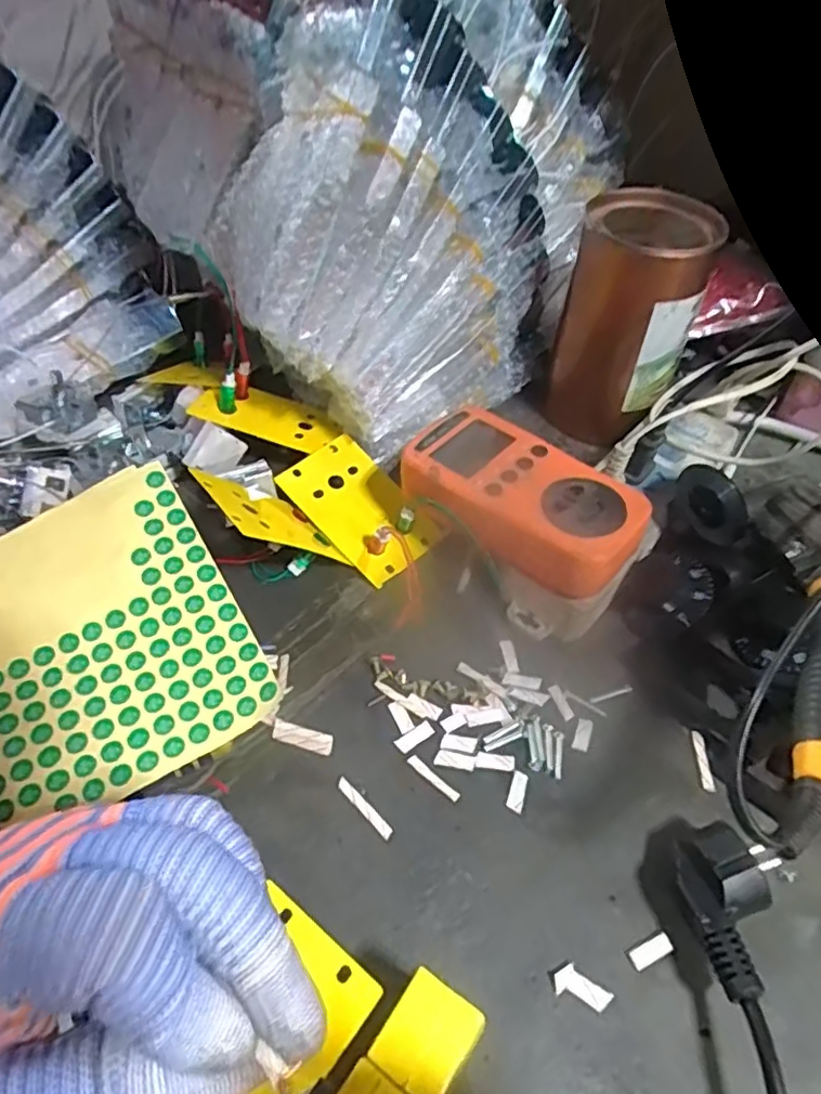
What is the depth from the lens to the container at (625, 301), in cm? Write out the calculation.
Edges: (673, 191), (574, 440)
Actual span across the view ≈ 17.9 cm
Span in the image = sqrt((673 - 574)^2 + (440 - 191)^2) = 268 px
Focal length ≈ 660 px
Depth = focal length * actual span / span in the image = 660 * 17.9 / 268 = 44.1 cm
